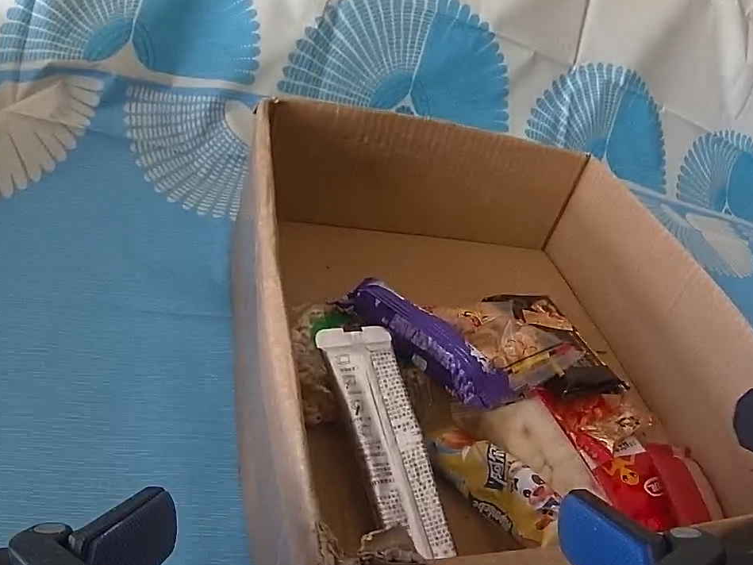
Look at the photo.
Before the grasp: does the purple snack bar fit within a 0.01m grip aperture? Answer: No.
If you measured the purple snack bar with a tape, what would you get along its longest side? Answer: Approximately 0.105m.
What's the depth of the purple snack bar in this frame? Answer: Approximately 0.306m.
